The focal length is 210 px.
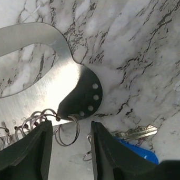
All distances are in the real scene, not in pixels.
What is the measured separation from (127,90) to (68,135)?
60 millimetres

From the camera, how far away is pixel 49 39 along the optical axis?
148 mm

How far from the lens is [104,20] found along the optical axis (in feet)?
0.452

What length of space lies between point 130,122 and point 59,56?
2.84 inches

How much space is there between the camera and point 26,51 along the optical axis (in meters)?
0.154

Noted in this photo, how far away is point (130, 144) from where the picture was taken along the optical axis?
0.524 feet

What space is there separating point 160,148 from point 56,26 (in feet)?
0.385

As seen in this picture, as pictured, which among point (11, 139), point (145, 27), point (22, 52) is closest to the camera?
point (145, 27)

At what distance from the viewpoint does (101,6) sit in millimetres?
136

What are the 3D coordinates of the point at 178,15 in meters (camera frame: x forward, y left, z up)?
(0.129, -0.053, 0.045)

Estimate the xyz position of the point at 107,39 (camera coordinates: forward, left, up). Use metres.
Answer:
(0.141, -0.012, 0.034)

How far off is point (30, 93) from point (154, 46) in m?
0.098

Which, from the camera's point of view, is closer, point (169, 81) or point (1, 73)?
point (169, 81)

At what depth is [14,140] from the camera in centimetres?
18.1

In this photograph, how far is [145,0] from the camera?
13.0 cm

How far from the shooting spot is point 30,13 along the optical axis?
145 mm

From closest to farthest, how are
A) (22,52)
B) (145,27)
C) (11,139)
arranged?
(145,27)
(22,52)
(11,139)

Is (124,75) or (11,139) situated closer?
(124,75)

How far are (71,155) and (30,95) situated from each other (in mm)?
62

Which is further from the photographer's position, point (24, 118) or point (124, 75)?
point (24, 118)

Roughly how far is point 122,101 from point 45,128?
6.0 centimetres

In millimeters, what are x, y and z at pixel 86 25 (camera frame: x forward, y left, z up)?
(141, 2, 43)

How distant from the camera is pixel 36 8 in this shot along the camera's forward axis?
14.3 centimetres
